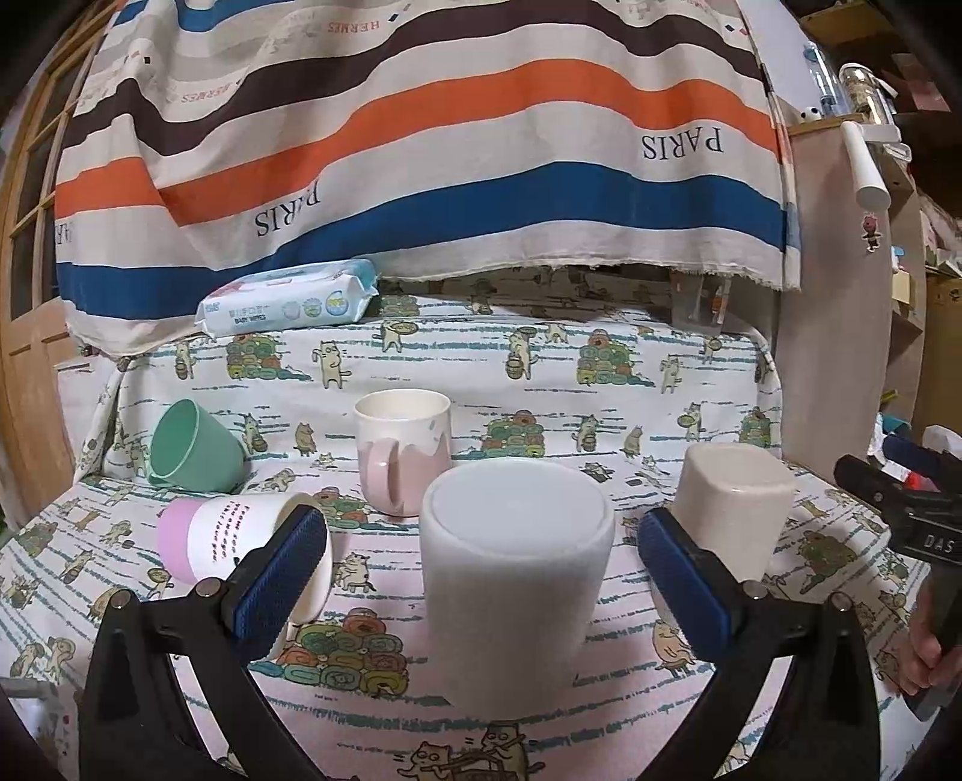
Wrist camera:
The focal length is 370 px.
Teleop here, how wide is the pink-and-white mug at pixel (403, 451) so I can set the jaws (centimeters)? 7.7 cm
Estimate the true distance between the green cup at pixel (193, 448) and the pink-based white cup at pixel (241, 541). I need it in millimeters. 194 mm
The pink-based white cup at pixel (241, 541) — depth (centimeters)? 15.4 cm
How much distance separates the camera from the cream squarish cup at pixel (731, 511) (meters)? 0.149 m
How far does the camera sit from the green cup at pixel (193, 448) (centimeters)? 27.4 cm
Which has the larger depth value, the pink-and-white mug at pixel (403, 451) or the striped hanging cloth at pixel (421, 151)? the striped hanging cloth
